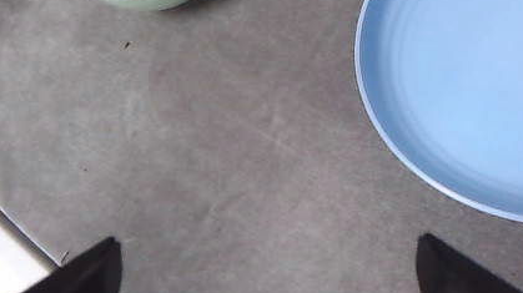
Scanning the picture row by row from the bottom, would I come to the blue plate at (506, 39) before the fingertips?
no
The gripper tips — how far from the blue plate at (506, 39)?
0.243 m
